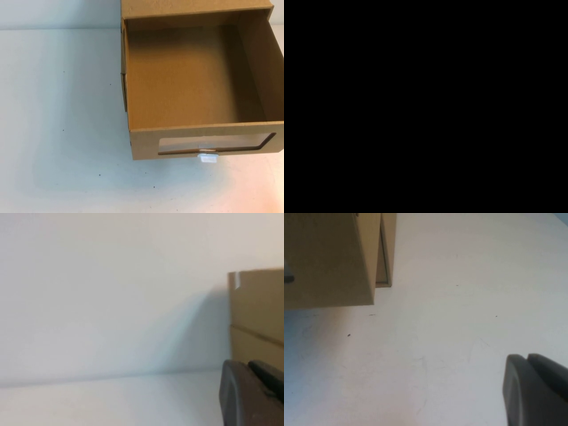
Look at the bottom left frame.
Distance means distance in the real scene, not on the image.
- Calculate the distance from the point at (51, 389) to the point at (125, 364).
- Approximately 0.172 m
- how far the point at (83, 391) from the point at (92, 397)
- Approximately 0.037 m
- The point at (125, 364) — depth?
- Approximately 0.618 m
- What's nearer the camera in this picture, the point at (118, 405) or the point at (51, 389)?
- The point at (118, 405)
- Looking at this photo, what's the depth of the point at (83, 391)?
- Approximately 0.584 m
- Estimate depth: the point at (92, 397).
- Approximately 0.556 m
